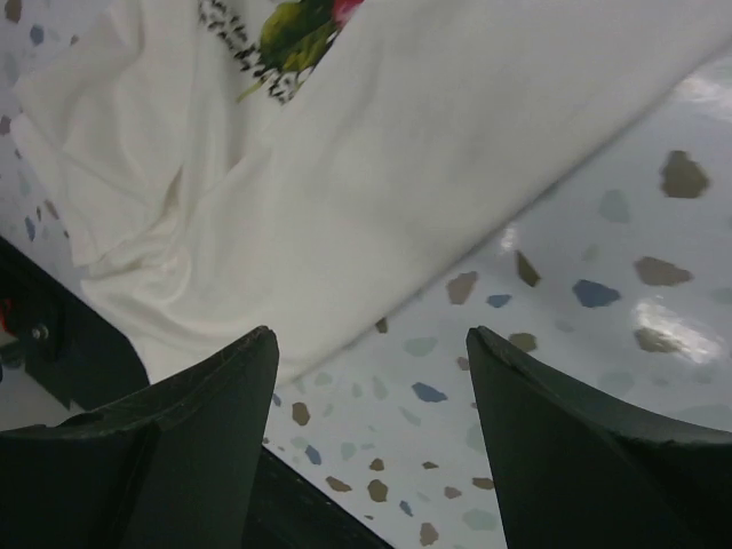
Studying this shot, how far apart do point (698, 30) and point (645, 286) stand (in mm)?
94

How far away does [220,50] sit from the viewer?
238mm

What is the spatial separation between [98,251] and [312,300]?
0.20 m

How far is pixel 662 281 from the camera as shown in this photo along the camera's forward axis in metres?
0.18

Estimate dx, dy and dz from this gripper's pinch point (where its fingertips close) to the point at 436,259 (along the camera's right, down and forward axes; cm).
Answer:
(3.2, -2.9, 7.3)

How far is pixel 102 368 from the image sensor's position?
1.265 ft

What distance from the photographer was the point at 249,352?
0.12m

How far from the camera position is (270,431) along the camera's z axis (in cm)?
31.9

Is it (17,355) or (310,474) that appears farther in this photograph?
(17,355)

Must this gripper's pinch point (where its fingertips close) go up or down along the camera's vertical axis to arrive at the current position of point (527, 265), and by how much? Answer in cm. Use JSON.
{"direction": "up", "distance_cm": 2.5}

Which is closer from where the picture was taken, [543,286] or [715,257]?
[715,257]

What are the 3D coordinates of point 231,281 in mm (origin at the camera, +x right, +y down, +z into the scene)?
(-93, 0, 290)

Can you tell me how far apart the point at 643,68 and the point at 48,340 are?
1.556 feet

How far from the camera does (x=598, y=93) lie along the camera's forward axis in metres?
0.17

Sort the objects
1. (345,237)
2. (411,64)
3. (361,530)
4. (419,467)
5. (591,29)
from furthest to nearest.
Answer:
1. (361,530)
2. (419,467)
3. (345,237)
4. (411,64)
5. (591,29)

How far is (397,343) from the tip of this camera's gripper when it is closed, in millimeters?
102

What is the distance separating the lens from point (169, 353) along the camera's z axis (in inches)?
13.46

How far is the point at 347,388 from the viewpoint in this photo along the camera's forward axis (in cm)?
27.5

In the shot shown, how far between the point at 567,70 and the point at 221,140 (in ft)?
0.60

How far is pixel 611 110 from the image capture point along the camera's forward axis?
17.1 centimetres

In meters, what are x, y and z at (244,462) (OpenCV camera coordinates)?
(-0.033, 0.045, 0.112)

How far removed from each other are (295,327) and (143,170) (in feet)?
0.48

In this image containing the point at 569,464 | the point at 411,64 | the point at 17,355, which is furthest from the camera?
the point at 17,355

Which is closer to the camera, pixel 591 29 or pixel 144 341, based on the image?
pixel 591 29

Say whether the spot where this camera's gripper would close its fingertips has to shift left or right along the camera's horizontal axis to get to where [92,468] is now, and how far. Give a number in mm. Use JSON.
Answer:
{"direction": "left", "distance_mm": 32}

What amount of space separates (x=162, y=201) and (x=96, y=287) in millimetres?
115

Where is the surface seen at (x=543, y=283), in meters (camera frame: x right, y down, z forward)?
(0.077, 0.001, 0.204)
